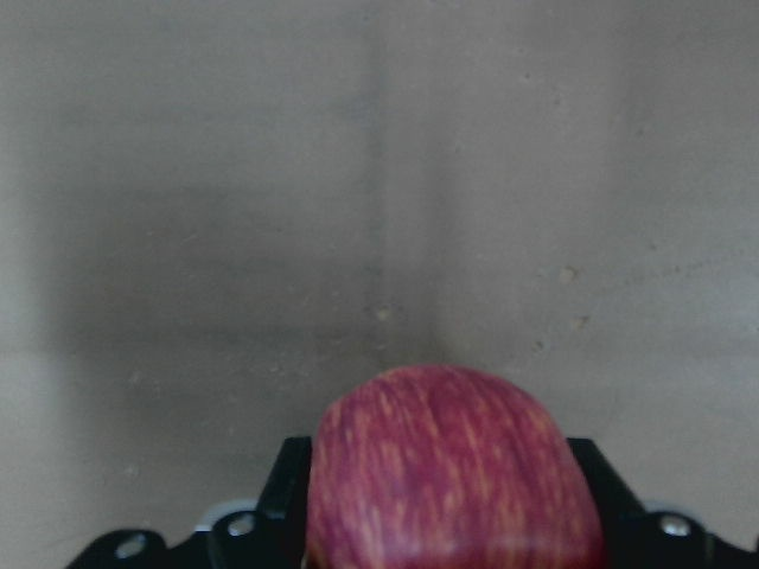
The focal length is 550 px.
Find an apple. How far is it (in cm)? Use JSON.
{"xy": [444, 468], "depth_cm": 10.5}
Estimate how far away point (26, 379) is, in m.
0.158
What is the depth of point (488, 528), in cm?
9.9
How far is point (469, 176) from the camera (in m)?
0.142
